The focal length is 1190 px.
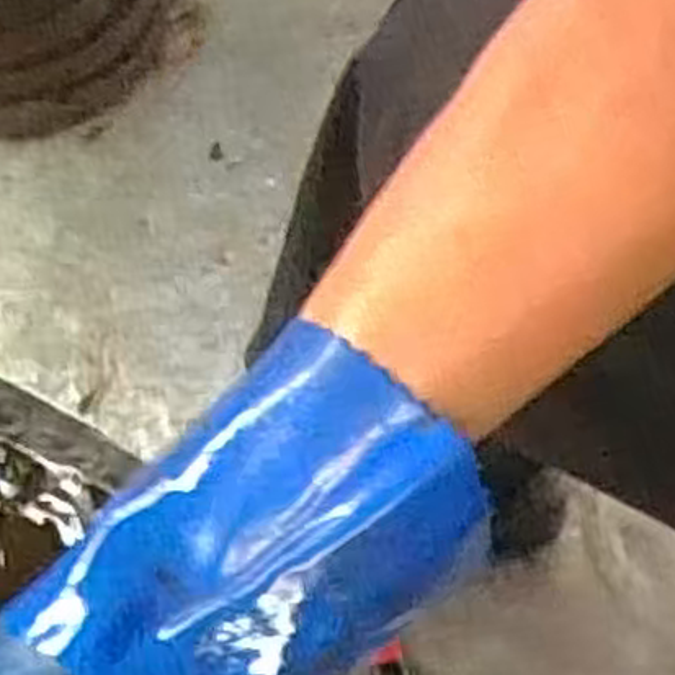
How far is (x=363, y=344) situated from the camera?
31.1 centimetres

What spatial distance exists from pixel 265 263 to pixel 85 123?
235 mm

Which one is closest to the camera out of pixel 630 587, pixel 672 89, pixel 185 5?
pixel 672 89

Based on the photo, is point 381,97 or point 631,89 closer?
point 631,89

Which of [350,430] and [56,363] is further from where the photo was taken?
[56,363]

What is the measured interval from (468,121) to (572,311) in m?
0.059

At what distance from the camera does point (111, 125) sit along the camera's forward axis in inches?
44.05

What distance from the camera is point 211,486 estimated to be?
0.311 m

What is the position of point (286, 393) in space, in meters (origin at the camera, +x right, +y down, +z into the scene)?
(-0.013, 0.014, 0.312)

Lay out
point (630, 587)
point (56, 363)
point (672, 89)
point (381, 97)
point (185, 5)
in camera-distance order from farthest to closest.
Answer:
1. point (185, 5)
2. point (56, 363)
3. point (630, 587)
4. point (381, 97)
5. point (672, 89)

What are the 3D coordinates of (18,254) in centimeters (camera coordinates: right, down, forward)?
(-27.5, -7.3, 103.1)

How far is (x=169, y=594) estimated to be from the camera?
0.994 ft

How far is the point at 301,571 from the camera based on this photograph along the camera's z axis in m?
0.299

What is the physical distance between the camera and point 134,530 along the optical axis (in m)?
0.312

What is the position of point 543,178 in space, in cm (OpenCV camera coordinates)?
(5.4, -4.1, 30.7)

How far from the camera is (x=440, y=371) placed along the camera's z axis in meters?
0.309

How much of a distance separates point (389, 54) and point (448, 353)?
17.9cm

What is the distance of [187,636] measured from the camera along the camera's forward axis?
0.299 meters

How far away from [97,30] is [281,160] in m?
0.206

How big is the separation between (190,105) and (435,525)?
34.34 inches

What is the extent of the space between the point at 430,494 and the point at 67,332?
0.736m

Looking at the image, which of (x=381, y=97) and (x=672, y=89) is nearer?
(x=672, y=89)

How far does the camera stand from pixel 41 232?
1.041 m
